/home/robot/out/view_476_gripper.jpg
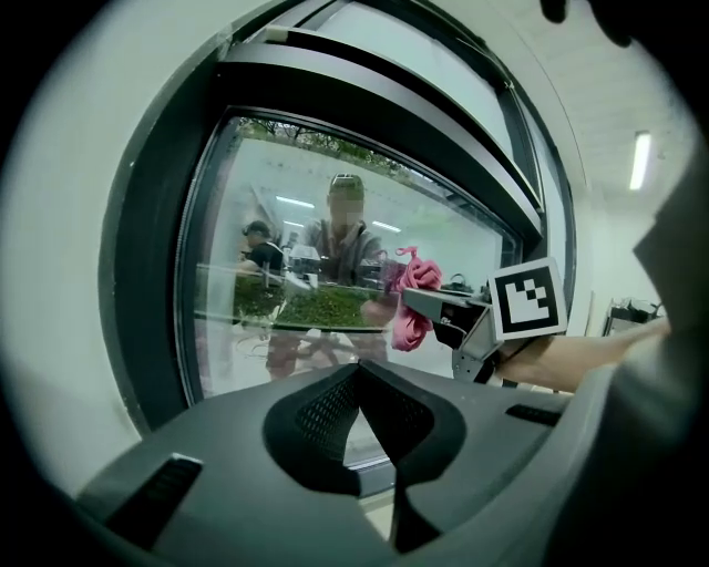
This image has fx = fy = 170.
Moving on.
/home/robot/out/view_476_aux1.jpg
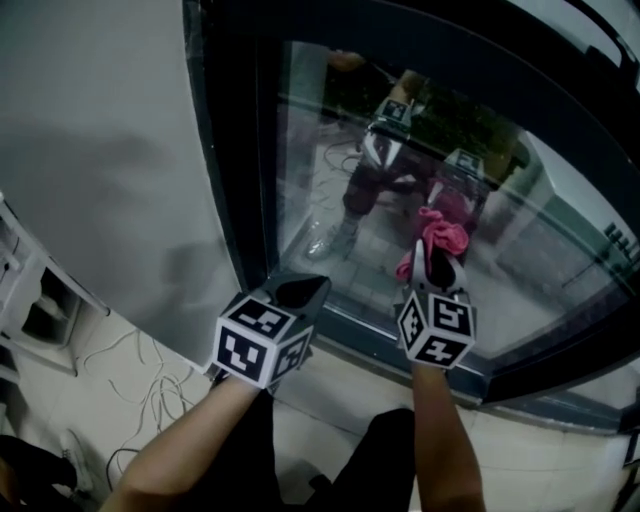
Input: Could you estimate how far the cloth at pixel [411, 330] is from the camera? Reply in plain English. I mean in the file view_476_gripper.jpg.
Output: 0.22 m, roughly.
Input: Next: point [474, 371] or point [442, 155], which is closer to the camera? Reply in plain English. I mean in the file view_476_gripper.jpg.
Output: Point [474, 371], I think.
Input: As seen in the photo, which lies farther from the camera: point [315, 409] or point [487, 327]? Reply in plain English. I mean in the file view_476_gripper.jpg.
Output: Point [487, 327] is the more distant one.
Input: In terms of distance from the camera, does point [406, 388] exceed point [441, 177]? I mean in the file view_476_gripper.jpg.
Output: no
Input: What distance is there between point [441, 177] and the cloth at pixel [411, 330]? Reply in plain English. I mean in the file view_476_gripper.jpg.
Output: About 0.30 m.
